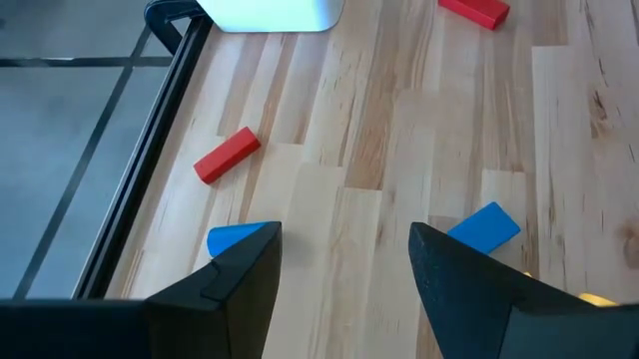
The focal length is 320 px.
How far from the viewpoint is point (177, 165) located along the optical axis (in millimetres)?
381

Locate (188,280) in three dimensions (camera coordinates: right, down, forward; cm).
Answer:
(-2.7, 2.0, 6.6)

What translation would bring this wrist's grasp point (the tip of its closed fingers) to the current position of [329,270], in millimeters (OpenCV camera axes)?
(-3, 61, 182)

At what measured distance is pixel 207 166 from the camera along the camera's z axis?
354mm

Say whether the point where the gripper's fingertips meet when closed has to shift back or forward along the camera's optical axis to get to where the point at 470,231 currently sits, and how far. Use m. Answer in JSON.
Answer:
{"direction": "forward", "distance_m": 0.139}

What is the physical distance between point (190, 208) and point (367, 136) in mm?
207

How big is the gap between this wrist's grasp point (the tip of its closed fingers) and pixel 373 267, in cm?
18.6

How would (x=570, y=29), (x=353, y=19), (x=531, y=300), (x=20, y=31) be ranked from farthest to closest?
(x=20, y=31) > (x=353, y=19) > (x=570, y=29) > (x=531, y=300)

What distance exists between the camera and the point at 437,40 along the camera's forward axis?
1.180 ft

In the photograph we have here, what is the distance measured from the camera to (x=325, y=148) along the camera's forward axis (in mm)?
341

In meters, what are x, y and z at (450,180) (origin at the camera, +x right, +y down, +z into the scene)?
(0.118, -0.002, 0.296)

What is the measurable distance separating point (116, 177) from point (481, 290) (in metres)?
1.80

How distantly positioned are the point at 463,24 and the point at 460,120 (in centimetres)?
12.5

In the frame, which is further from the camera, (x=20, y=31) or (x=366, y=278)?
(x=20, y=31)

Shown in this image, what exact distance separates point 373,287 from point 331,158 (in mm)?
134

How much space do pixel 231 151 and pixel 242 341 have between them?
30.8 cm

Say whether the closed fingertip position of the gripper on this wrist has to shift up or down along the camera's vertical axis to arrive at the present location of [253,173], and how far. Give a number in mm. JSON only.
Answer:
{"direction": "up", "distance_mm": 29}

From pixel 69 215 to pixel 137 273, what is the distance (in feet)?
5.12

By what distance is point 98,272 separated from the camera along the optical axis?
1.107ft

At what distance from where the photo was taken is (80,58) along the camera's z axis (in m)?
2.01

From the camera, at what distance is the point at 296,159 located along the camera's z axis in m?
0.34

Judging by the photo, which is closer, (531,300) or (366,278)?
(531,300)

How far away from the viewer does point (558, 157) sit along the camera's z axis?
0.28m

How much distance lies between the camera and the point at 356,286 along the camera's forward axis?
281 mm

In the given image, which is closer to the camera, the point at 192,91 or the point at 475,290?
the point at 475,290

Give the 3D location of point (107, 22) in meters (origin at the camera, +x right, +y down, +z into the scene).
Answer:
(-1.410, -1.055, 2.102)

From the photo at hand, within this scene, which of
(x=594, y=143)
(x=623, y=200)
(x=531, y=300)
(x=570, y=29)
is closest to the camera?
(x=531, y=300)
